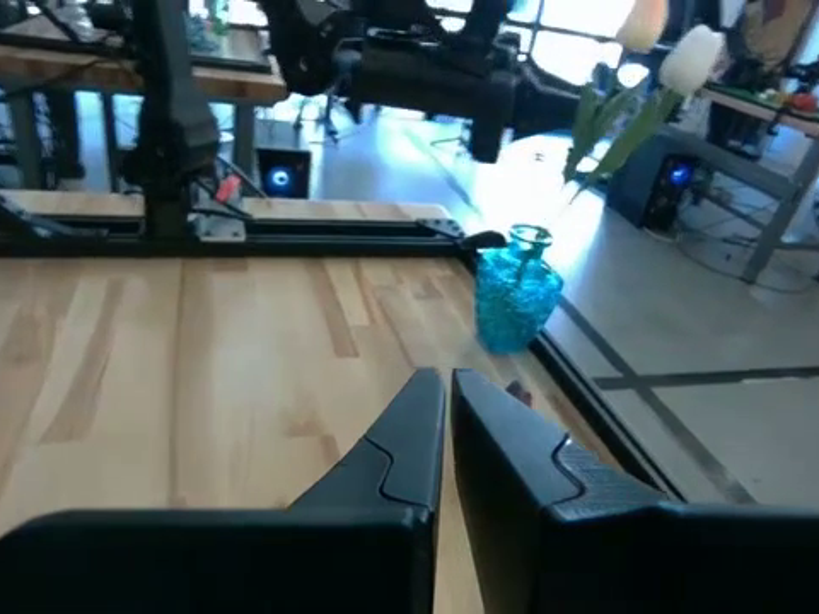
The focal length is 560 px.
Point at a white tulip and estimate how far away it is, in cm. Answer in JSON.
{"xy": [693, 57], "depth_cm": 39.1}
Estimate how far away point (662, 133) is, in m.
3.322
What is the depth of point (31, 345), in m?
0.473
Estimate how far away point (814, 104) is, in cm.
291.4
